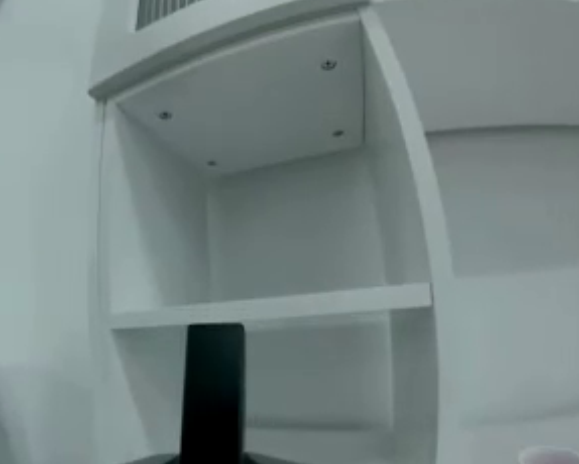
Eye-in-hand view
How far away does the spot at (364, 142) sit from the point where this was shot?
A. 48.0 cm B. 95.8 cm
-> A. 48.0 cm
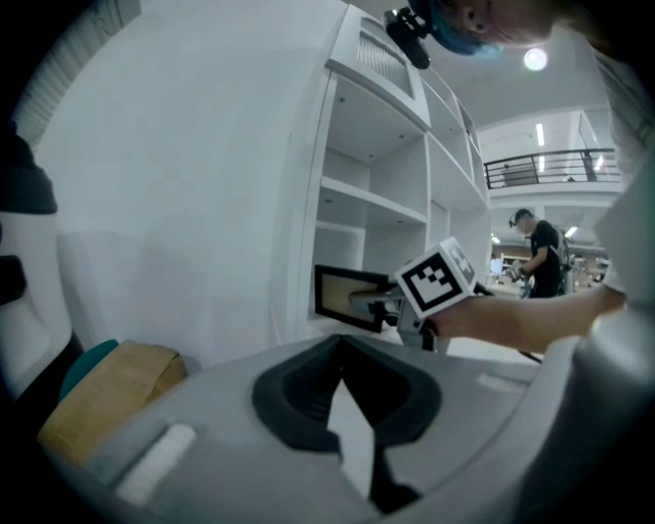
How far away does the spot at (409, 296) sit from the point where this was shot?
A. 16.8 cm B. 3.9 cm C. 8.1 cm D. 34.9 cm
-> A. 16.8 cm
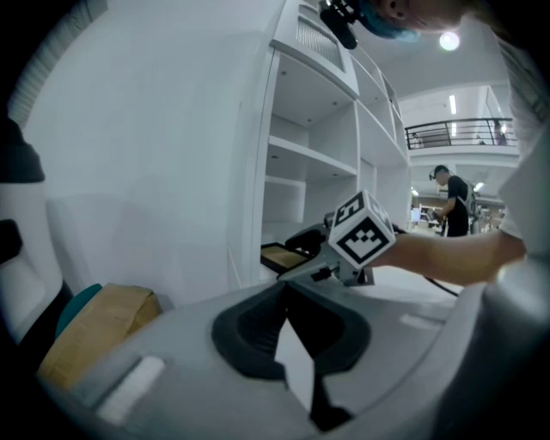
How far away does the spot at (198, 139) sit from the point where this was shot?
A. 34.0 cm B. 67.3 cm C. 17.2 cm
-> A. 34.0 cm
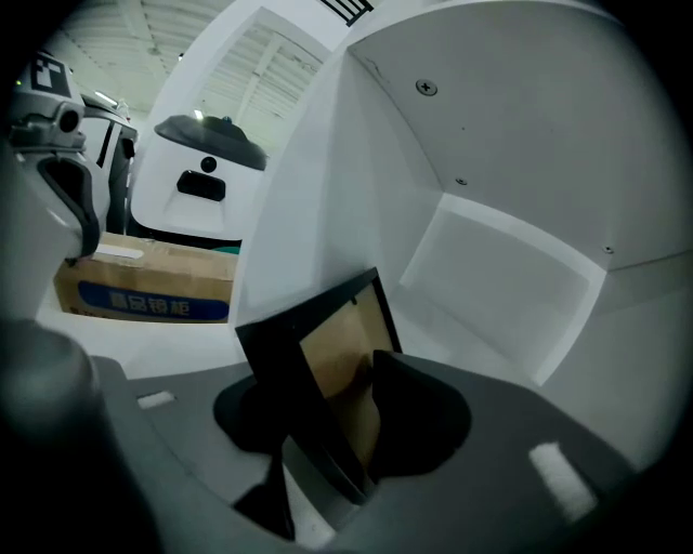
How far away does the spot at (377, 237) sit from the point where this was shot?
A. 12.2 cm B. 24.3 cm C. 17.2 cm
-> C. 17.2 cm
